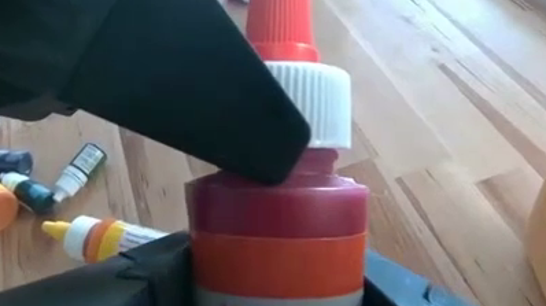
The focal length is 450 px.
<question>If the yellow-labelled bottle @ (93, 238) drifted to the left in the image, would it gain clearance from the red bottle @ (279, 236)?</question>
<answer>yes</answer>
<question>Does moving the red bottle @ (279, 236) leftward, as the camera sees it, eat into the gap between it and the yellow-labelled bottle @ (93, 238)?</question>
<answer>yes</answer>
